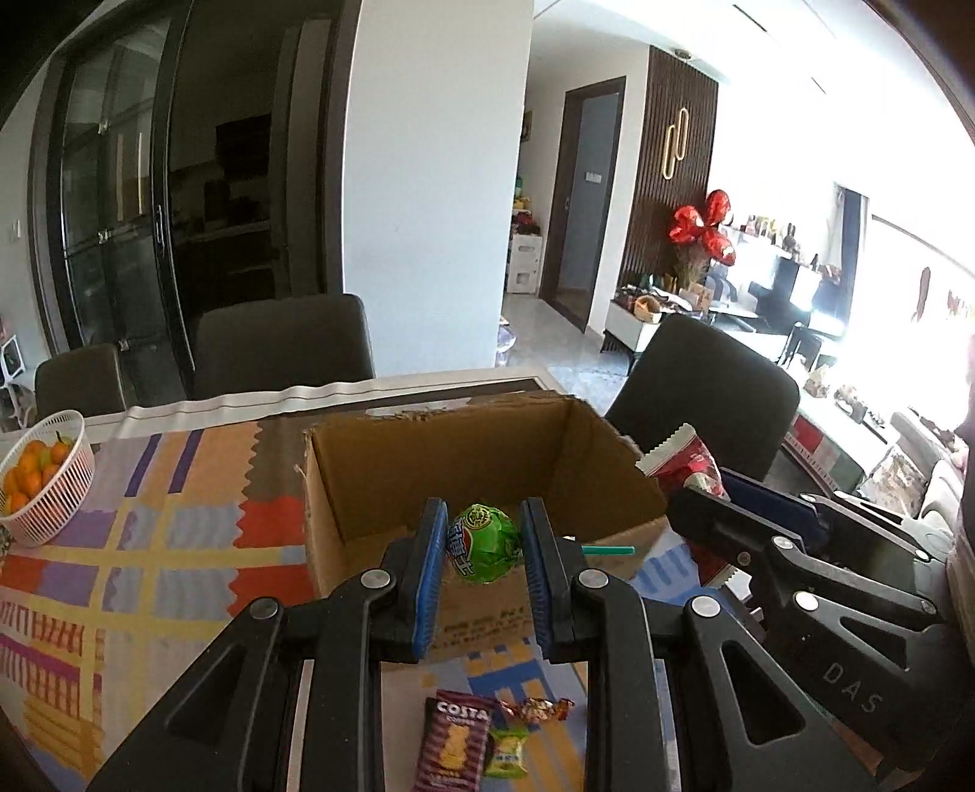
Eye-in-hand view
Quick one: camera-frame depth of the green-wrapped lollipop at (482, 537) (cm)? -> 11.5
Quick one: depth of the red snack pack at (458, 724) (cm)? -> 20.3
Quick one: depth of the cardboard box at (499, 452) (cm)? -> 33.4
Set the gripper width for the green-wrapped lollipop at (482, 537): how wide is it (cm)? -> 2.4
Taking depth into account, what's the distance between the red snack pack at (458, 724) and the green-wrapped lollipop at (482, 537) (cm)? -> 20.7
